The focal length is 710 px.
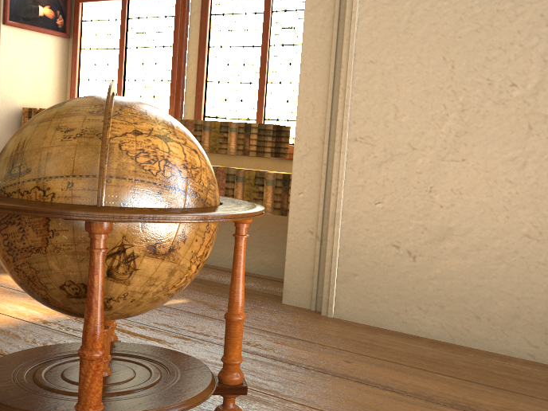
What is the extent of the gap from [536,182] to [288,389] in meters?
2.09

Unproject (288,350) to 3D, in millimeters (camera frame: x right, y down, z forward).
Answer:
(91, 894, 4334)

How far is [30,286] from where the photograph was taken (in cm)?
265

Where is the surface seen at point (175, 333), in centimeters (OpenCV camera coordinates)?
(-63, 82, 458)

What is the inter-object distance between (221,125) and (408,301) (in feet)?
7.95

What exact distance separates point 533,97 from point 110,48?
511cm

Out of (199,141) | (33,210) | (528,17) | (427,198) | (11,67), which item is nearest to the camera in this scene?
(33,210)

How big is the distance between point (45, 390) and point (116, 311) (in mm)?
425

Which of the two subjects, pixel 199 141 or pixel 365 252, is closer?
pixel 365 252

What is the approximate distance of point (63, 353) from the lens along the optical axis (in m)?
3.21

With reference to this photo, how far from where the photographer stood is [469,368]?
4208mm

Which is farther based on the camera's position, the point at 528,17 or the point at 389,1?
the point at 389,1

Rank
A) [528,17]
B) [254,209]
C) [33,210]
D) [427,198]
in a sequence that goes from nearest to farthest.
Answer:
1. [33,210]
2. [254,209]
3. [528,17]
4. [427,198]

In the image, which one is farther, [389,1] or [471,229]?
[389,1]

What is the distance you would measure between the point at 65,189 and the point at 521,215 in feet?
10.1

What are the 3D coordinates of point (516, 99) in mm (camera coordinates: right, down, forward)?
(1561, -685, 4488)

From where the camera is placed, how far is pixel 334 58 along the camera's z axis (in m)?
5.34

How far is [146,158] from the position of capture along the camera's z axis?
8.42 ft

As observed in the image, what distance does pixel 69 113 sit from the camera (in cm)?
264

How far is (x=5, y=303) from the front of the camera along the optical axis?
5043 millimetres

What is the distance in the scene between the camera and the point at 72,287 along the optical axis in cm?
257

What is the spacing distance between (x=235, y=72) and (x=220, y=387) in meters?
4.53

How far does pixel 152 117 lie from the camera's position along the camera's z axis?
2.72 m
